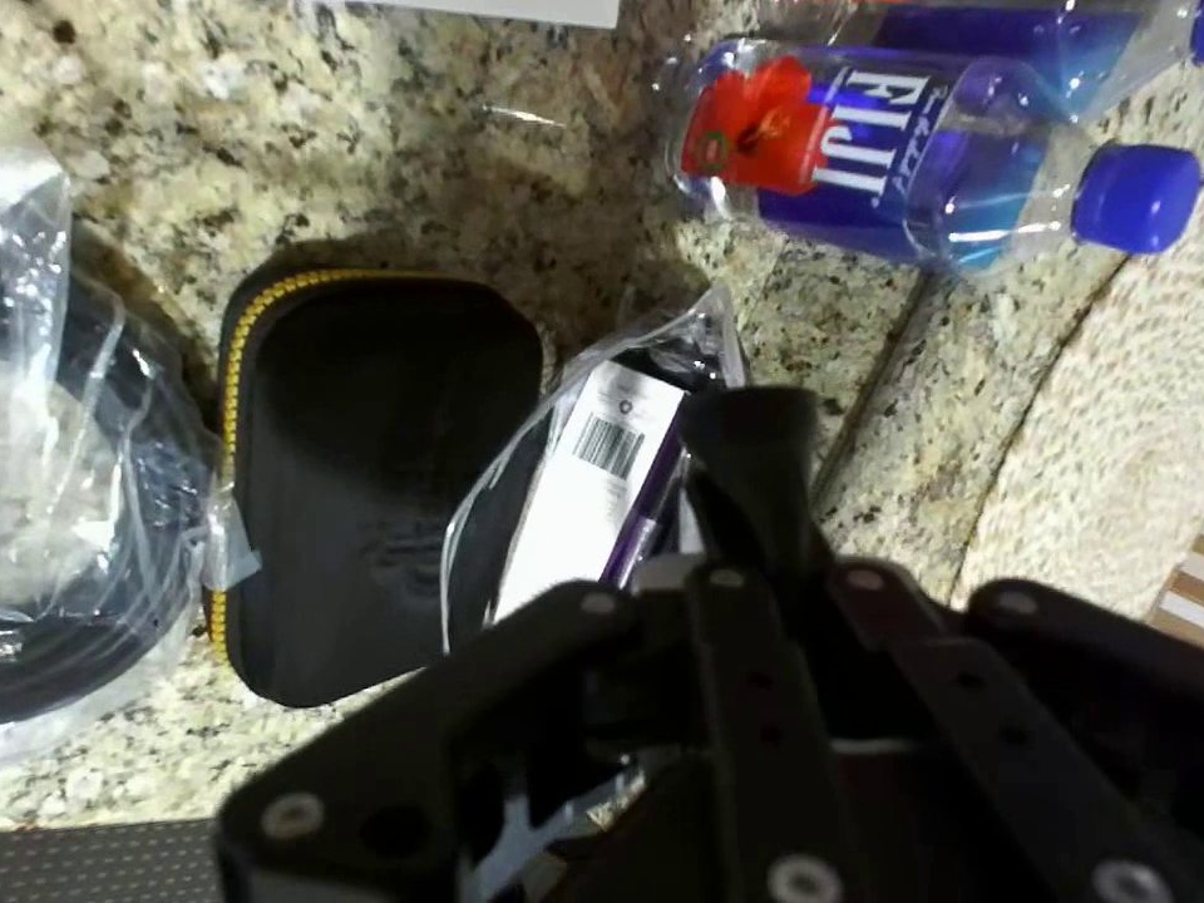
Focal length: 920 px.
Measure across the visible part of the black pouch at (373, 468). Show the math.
Actual span ≈ 13.3 cm
Edge pixels: (357, 690), (388, 273)
Apparent span = √((388 − 357)² + (690 − 273)²) = 418 px
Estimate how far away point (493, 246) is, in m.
0.335
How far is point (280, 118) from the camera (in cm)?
27.1
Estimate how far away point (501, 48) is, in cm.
30.8
